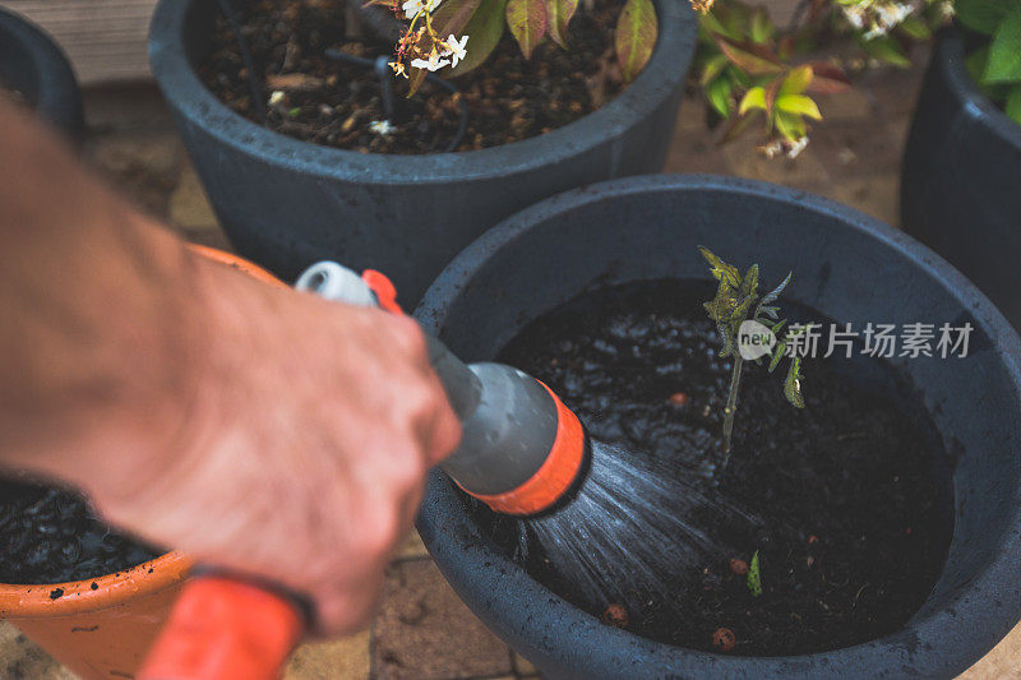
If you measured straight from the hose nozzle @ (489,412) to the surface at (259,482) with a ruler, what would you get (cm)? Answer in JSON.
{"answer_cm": 11.3}
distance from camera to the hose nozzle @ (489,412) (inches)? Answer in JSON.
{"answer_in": 16.0}
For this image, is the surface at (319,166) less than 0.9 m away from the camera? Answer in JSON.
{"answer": true}
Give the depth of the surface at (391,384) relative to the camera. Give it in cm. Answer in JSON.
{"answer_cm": 33.4}
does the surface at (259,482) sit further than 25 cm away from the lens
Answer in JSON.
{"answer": true}
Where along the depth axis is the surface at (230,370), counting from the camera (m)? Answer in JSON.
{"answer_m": 0.314}
